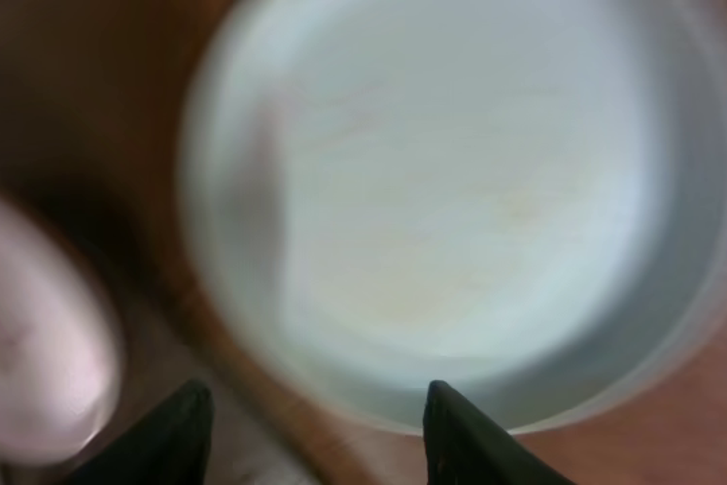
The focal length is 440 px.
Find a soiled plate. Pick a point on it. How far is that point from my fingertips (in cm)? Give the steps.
Where the fingertips would meet: pixel (314, 401), depth ≈ 9.5 cm
Soiled plate: pixel (458, 173), depth ≈ 16.7 cm
Forward = object depth − fingertip depth = 16.7 − 9.5 = 7.2 cm
Right of the fingertips ≈ 5.5 cm
Down from the fingertips ≈ -6.1 cm
Straight-line distance = √(forward² + right² + down²) = √(7.2² + 5.5² + (-6.1)²) = 10.9 cm
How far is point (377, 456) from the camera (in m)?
0.217
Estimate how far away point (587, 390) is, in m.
0.173
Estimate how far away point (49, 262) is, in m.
0.224
